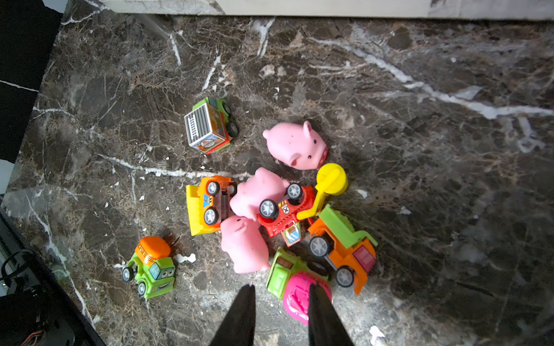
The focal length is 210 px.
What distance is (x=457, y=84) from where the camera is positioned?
5.49 inches

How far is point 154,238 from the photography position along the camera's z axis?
21.7cm

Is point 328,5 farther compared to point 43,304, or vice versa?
point 43,304

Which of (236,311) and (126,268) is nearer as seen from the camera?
(236,311)

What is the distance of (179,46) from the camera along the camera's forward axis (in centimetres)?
25.7

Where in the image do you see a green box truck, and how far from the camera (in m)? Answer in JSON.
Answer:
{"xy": [210, 125], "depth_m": 0.172}

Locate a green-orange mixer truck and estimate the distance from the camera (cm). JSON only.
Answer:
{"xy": [152, 265], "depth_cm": 19.6}

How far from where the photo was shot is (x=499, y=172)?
0.125 meters

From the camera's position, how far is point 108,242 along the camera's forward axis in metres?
0.264

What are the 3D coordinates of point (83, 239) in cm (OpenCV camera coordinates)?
(-26.8, 8.5, 28.6)

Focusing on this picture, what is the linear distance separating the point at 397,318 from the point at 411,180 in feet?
0.285

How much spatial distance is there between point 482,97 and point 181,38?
301mm

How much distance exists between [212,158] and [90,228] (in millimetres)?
217

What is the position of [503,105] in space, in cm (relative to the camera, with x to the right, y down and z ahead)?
(14.2, -3.9, 12.9)

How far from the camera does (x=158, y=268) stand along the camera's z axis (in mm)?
195

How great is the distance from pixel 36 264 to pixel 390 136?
512 mm

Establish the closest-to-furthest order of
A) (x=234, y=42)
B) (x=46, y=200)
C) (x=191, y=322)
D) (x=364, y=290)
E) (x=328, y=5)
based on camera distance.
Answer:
(x=328, y=5) < (x=364, y=290) < (x=191, y=322) < (x=234, y=42) < (x=46, y=200)

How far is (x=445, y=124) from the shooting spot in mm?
139

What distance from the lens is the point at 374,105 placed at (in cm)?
15.9

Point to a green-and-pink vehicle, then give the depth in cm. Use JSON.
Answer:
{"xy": [292, 279], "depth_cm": 13.5}
